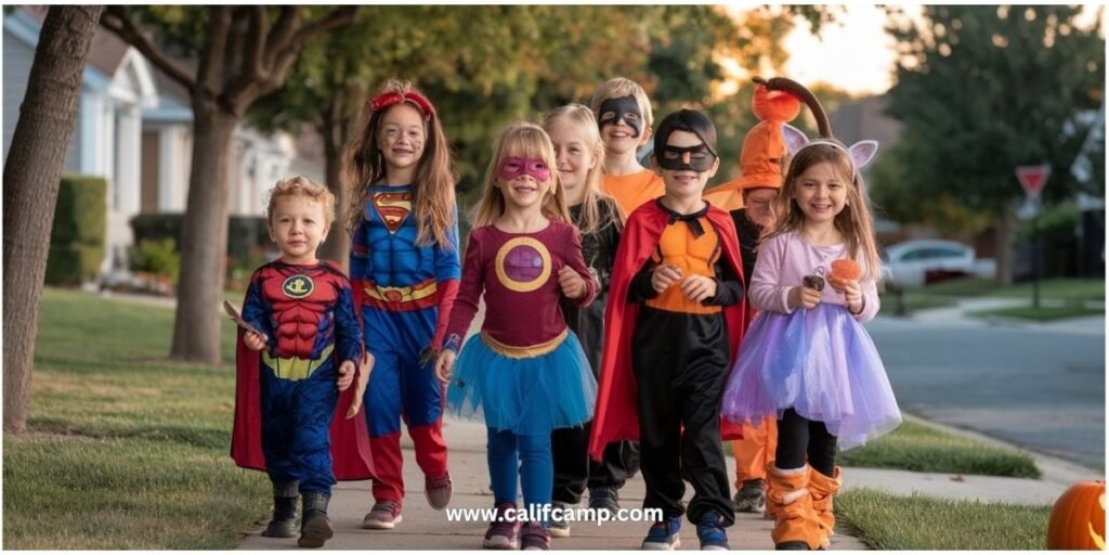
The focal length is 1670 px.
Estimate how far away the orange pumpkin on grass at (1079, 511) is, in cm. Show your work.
Endpoints: (1079, 481), (1079, 550)
True size ≈ 26.0 cm
Apparent size = 550 - 481 = 69 px
Distance = focal length * true size / apparent size = 1670 * 26.0 / 69 = 629.3 cm
